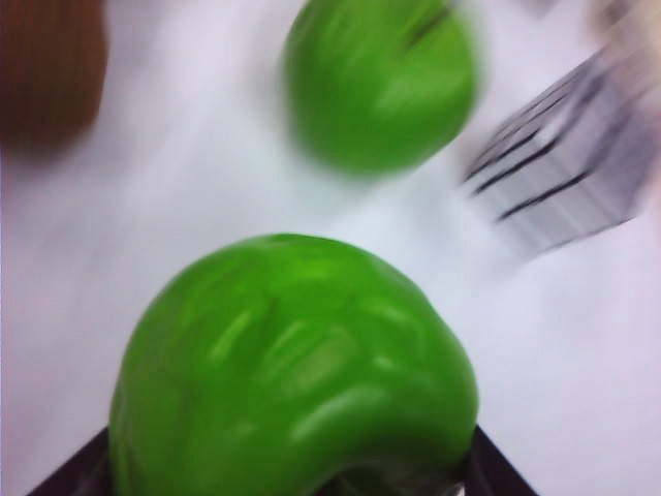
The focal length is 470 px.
which nearer point (225, 197) vs point (571, 347): point (225, 197)
larger camera distance point (624, 146) or point (362, 381): point (624, 146)
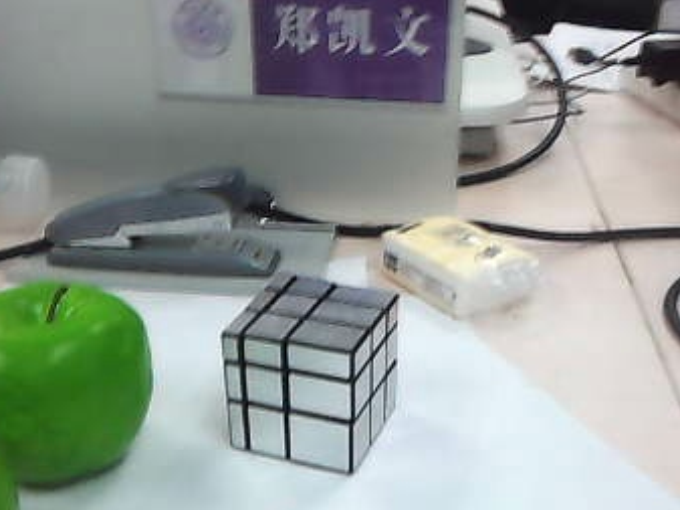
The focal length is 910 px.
which nearer point (531, 369) vs point (436, 39): point (531, 369)
larger camera distance point (255, 210) or point (21, 398): point (255, 210)
